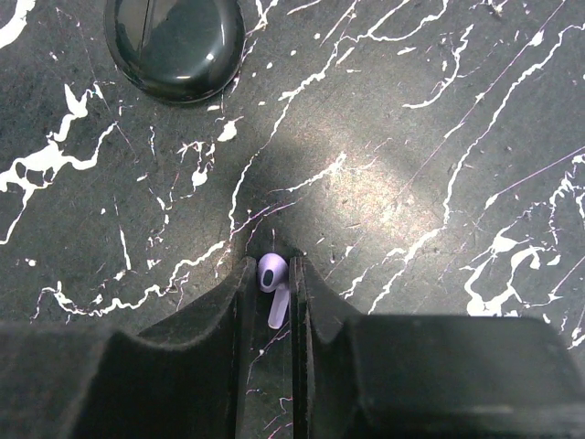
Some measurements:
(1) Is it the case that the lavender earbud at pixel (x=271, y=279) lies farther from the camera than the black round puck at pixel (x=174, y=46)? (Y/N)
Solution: Y.
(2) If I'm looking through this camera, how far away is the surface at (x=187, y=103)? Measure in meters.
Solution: 0.144 meters.
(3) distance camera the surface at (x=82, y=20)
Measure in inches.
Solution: 5.5 inches.
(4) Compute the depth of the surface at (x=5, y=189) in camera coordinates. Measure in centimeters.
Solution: 14.9 centimeters.
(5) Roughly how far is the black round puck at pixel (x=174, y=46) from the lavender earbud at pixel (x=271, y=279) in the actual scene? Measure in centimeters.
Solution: 9.3 centimeters.
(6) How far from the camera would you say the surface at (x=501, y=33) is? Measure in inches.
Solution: 5.5 inches.
